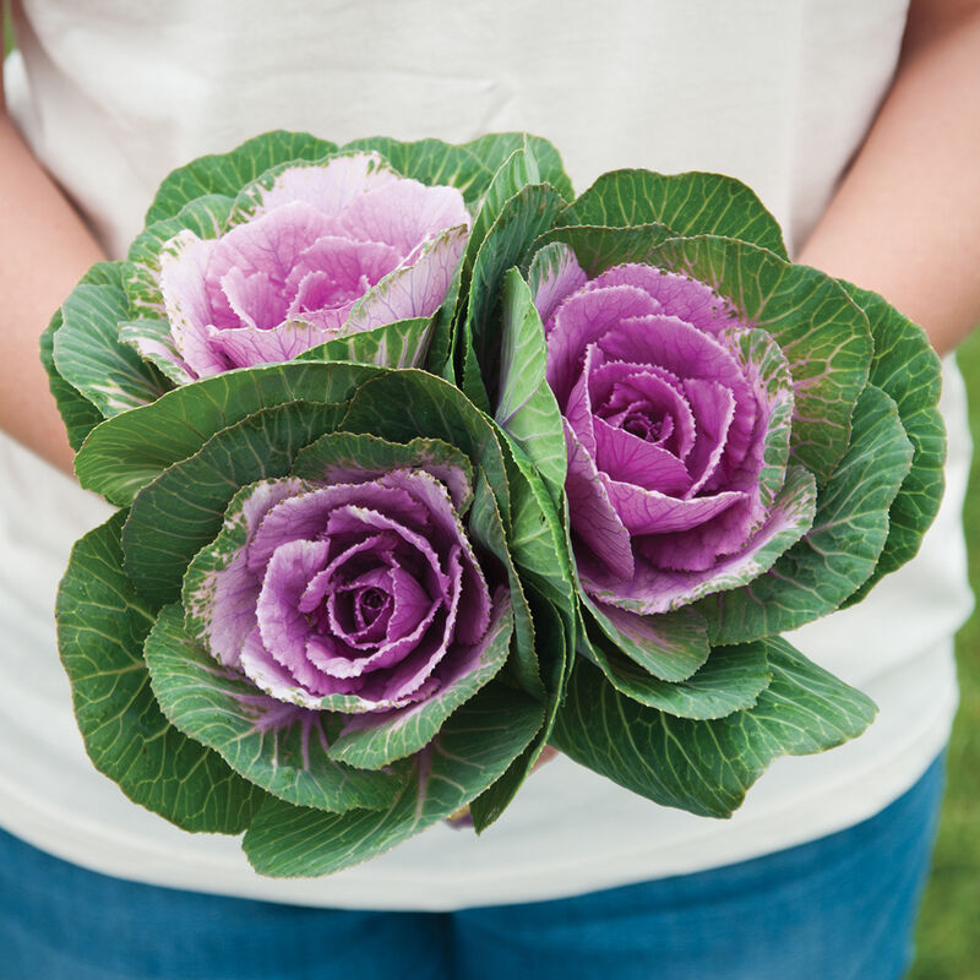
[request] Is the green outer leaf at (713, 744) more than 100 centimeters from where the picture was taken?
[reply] no
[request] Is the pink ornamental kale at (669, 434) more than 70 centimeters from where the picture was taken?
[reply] no
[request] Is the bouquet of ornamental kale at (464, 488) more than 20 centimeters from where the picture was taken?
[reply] yes
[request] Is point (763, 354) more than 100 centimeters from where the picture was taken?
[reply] no
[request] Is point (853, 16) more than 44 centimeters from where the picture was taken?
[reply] yes
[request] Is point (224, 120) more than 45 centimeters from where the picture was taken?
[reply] yes
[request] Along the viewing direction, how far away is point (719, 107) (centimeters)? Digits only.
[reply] 73.2
